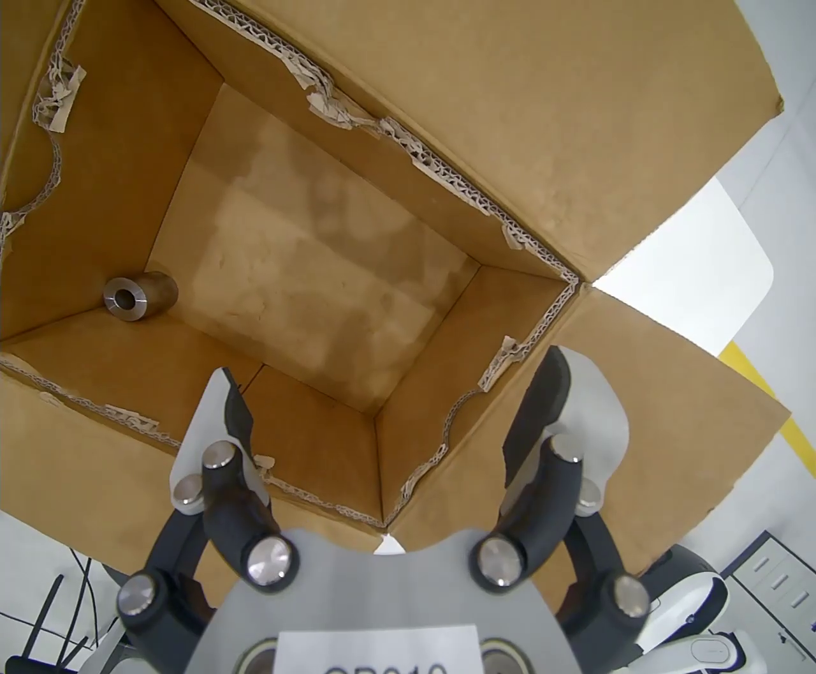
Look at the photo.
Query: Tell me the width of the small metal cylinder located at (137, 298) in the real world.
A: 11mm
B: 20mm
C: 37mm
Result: C
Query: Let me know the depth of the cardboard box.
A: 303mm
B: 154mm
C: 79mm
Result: A
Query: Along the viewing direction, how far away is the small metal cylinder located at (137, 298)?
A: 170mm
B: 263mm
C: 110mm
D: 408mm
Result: B
